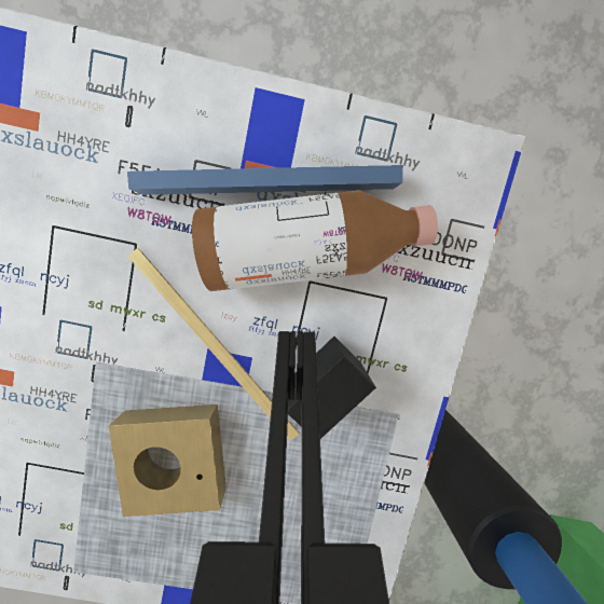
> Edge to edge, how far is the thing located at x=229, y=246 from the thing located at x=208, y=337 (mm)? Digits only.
37
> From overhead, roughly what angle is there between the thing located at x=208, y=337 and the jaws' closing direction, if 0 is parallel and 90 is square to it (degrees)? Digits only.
50
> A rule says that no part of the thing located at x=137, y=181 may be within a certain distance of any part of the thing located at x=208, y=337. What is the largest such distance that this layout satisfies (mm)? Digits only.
45
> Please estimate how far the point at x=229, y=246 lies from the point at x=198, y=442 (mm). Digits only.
171
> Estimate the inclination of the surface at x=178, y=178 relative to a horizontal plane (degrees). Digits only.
0
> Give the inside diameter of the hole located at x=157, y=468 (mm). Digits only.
40
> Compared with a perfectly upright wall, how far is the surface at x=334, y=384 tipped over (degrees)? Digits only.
90
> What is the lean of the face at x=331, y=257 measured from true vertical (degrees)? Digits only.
60
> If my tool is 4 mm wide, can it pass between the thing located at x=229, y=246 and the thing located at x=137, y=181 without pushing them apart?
Yes
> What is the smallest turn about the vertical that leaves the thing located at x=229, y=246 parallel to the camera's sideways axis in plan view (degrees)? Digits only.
7
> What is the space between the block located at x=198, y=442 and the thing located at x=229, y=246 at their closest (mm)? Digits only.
109
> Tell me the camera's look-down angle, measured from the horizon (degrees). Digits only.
82
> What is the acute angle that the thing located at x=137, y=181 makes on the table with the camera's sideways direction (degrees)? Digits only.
2
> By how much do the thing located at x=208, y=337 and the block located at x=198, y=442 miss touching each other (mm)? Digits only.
30
